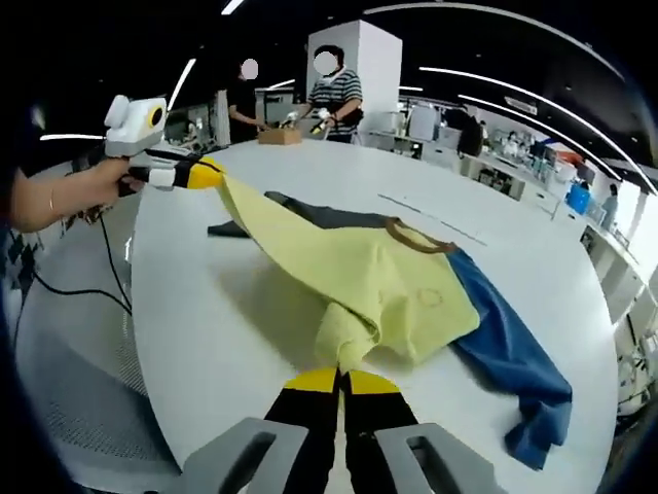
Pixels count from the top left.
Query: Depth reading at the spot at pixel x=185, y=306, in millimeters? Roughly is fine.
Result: 230
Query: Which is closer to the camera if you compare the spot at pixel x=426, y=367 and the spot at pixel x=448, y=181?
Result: spot at pixel x=426, y=367
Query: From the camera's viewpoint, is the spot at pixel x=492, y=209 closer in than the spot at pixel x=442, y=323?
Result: No
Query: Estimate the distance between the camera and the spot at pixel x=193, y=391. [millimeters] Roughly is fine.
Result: 152
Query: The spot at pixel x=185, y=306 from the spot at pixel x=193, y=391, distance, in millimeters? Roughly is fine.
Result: 120
